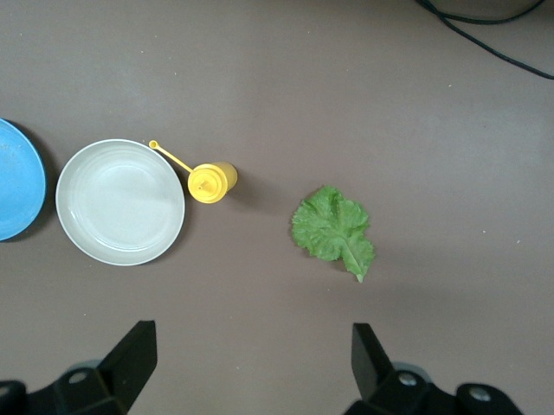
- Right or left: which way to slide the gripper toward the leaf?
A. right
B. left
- A.
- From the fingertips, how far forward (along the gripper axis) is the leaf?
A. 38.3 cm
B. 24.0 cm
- A.
